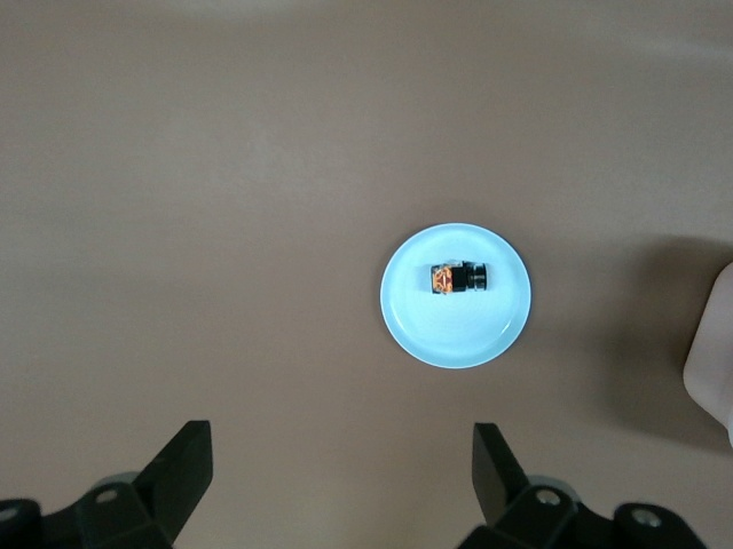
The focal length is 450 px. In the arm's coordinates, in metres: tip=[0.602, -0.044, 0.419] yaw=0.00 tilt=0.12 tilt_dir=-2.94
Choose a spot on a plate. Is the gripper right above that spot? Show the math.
Plate: at (454, 331)
Spot straight below the gripper: (401, 291)
Offset right in the picture: about 0.068 m
Offset up in the picture: about -0.052 m
Picture right, in the arm's axes = (cos(yaw), sin(yaw)) = (cos(0.00), sin(0.00)) = (1.000, 0.000)
Picture up, in the arm's axes = (-sin(yaw), cos(yaw)) = (0.000, 1.000)
Move = offset right * picture right + offset up * picture up = 0.068 * (1.000, 0.000) + (-0.052) * (0.000, 1.000) = (0.068, -0.052) m
Goal = tip + move = (0.602, -0.044) + (0.068, -0.052) = (0.670, -0.096) m
Length of the move = sqrt(0.068^2 + (-0.052)^2) = 0.086 m
Lined up (within 0.02 m)? 0.086 >= 0.02, so no
